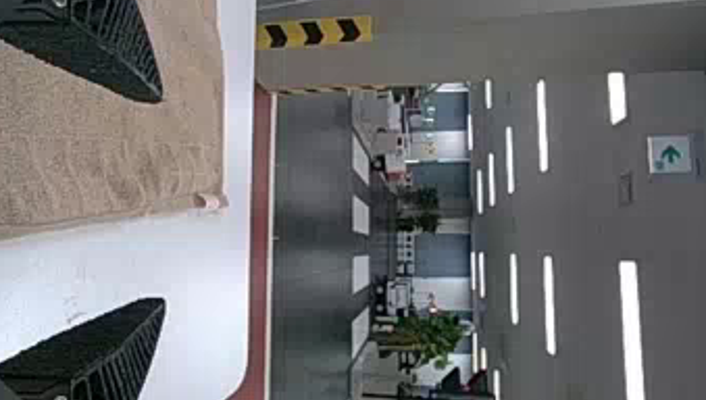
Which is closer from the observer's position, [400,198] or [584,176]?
[584,176]

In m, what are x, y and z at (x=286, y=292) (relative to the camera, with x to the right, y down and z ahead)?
(-0.525, 0.725, 3.531)

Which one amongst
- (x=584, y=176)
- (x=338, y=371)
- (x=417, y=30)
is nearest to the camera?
(x=417, y=30)

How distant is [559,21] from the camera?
7.078 feet

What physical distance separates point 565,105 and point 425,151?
576.5cm

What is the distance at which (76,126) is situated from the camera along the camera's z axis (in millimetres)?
300

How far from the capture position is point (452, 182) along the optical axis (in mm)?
11079

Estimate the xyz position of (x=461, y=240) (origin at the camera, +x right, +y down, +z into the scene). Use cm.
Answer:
(257.9, 96.9, 1093.7)

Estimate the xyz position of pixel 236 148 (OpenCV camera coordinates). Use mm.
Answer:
(-154, -67, 589)

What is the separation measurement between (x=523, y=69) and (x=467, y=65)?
348mm

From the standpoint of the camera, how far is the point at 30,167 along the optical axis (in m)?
0.262

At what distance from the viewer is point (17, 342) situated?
10.38 inches

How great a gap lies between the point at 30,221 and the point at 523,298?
26.692ft

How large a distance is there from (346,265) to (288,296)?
257.5cm

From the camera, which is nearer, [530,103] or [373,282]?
[530,103]

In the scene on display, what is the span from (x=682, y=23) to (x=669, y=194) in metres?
1.395

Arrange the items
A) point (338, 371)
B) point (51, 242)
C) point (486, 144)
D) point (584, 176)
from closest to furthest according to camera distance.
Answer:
point (51, 242) < point (584, 176) < point (338, 371) < point (486, 144)

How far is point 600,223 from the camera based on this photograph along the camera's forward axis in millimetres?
4388

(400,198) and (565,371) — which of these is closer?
(565,371)

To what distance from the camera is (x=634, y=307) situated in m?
3.627

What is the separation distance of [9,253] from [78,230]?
0.180 feet

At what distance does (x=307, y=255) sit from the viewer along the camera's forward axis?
416.0 centimetres

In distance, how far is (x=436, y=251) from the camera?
36.161ft
